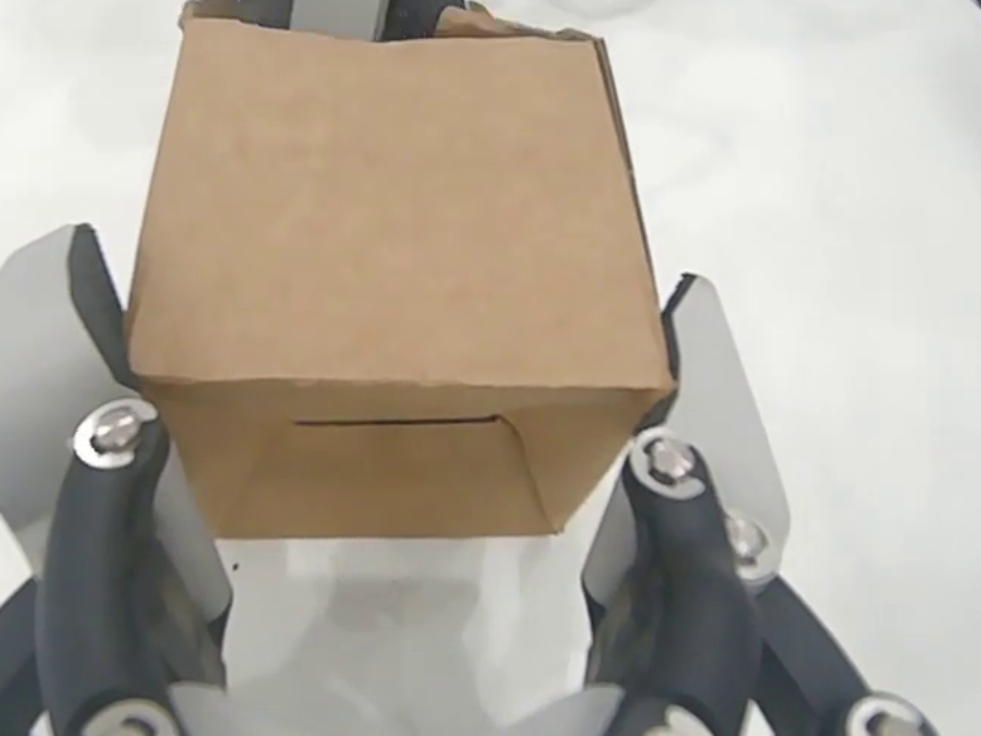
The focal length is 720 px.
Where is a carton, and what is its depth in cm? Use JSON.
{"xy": [390, 227], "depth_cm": 11.0}
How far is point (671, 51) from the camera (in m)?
0.270
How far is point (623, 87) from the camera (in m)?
0.257
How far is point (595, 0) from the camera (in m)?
0.283
